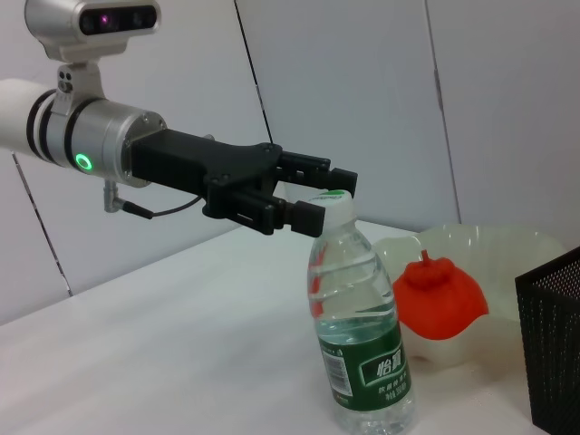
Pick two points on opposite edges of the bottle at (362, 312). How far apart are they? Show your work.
Physical size ≈ 5.7 cm
Edges: (315, 322), (395, 306)
Apparent size = √((395 - 315)² + (322 - 306)²) = 82 px
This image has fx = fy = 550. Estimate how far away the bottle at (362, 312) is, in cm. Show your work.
Distance from the camera = focal length × physical size / apparent size = 550 × 5.7 / 82 = 38.2 cm
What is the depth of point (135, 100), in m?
0.859
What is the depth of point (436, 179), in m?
0.701
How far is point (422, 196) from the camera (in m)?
0.733
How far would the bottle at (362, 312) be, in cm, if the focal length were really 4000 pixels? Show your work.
Distance from the camera = focal length × physical size / apparent size = 4000 × 5.7 / 82 = 278.0 cm
